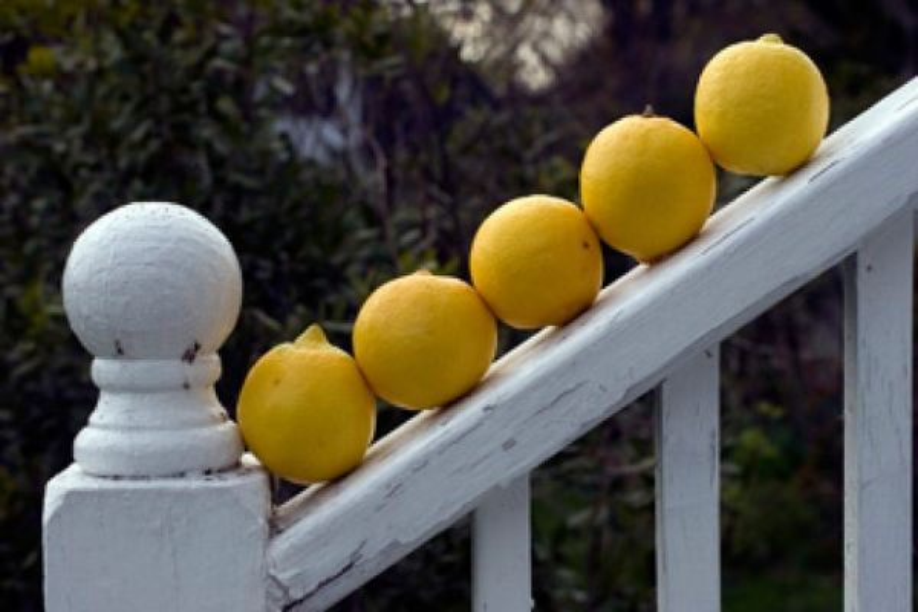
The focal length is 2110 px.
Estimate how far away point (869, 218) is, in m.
1.027
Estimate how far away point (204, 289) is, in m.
1.009
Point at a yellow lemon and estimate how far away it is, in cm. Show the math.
Position in the image: (306, 410)
Opposite edges: (297, 338), (320, 481)
Apparent size = sqrt((320 - 297)**2 + (481 - 338)**2) = 145 px
True size ~ 7.0 cm
Distance from the camera = focal length * true size / apparent size = 2110 * 7.0 / 145 = 101.9 cm
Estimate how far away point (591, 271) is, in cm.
104.2
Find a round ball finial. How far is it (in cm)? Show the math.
Position in the image: (155, 340)
Opposite edges: (149, 202), (158, 475)
Apparent size = sqrt((158 - 149)**2 + (475 - 202)**2) = 273 px
True size ~ 13.0 cm
Distance from the camera = focal length * true size / apparent size = 2110 * 13.0 / 273 = 100.5 cm
